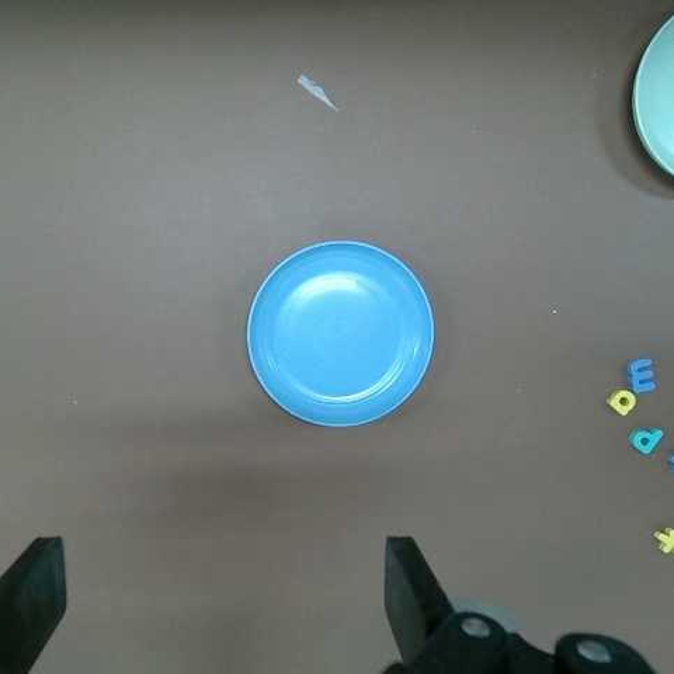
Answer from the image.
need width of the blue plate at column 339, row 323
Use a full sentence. The blue plate at column 339, row 323 has a width of 196 millimeters.
